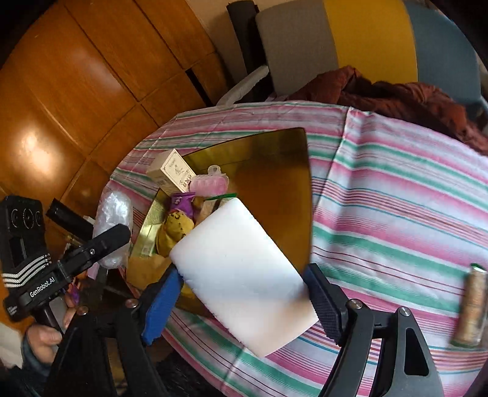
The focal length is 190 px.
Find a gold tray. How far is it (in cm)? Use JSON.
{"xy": [267, 168], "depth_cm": 31.9}
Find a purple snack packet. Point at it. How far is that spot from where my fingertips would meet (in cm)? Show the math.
Where the fingertips would meet: at (244, 265), depth ≈ 12.9 cm
Purple snack packet: at (180, 200), depth ≈ 31.6 cm
Ahead = object depth − fingertip depth = 31.6 − 12.9 = 18.7 cm
Right of the fingertips ≈ -11.0 cm
Down from the fingertips ≈ -6.0 cm
Total distance = √(ahead² + right² + down²) = √(18.7² + (-11.0)² + (-6.0)²) = 22.5 cm
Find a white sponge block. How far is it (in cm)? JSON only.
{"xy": [231, 264], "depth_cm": 10.0}
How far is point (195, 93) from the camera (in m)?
1.02
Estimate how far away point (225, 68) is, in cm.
111.4
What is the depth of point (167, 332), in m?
0.23
